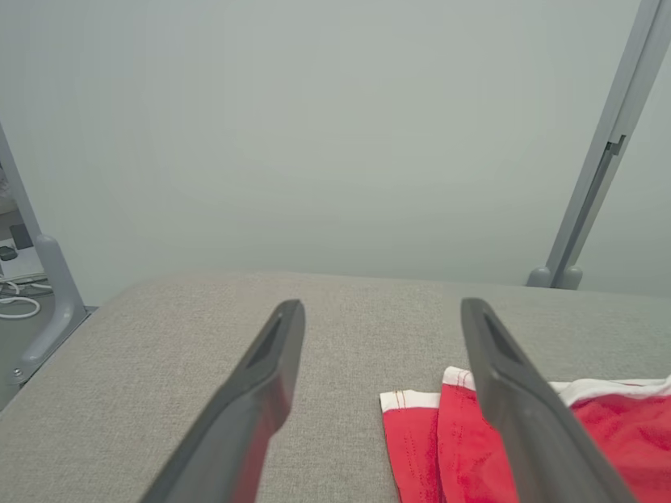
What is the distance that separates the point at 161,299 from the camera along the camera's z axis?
1.471 ft

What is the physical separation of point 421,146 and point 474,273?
274 mm

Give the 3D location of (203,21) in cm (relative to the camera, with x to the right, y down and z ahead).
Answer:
(-17.6, -31.0, 56.1)

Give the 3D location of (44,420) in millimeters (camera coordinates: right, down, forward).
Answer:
(-215, 126, 318)

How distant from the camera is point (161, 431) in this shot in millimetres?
299

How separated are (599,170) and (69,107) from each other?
845mm

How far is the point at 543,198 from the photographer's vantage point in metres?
0.658

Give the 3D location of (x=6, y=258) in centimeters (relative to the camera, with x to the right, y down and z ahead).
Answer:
(-93.9, 2.1, 124.5)

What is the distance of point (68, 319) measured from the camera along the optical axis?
868 mm

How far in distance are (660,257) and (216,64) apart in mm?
861

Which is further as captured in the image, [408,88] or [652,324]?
[408,88]

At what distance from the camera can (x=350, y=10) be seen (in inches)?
21.38

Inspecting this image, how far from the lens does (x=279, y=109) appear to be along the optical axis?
2.023ft

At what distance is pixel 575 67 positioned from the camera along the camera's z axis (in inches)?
21.74

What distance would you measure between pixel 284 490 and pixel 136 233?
0.607 meters

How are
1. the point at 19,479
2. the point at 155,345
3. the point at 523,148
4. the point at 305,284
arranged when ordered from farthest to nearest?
the point at 523,148 > the point at 305,284 > the point at 155,345 > the point at 19,479

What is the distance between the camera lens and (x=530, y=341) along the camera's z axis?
0.364 meters

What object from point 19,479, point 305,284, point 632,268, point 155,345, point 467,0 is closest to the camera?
point 19,479

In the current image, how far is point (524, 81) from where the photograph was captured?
0.568 meters

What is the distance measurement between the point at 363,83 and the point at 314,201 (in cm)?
20.7

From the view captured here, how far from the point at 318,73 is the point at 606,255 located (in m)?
0.627

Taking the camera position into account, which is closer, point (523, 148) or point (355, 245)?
point (523, 148)
